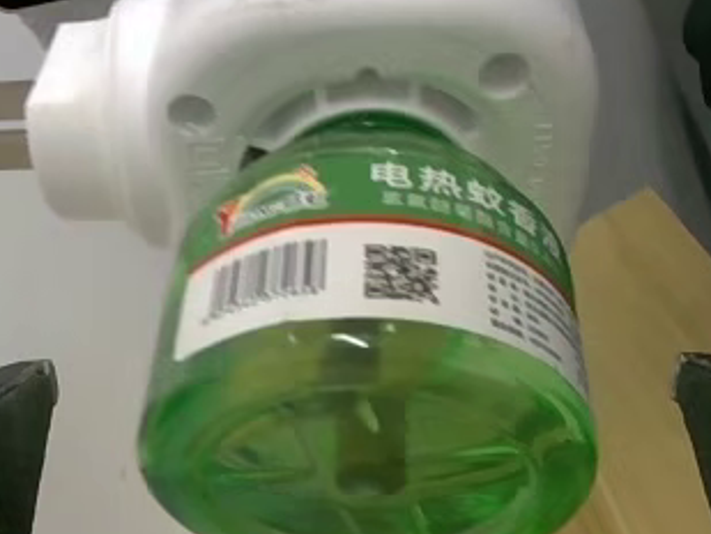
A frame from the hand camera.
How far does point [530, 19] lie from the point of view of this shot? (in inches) 4.0 in.
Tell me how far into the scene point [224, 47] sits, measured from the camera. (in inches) 3.9 in.
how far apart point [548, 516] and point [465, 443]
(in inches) 0.7 in.
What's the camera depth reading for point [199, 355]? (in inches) 3.1 in.
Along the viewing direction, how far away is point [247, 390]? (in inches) 3.1 in.
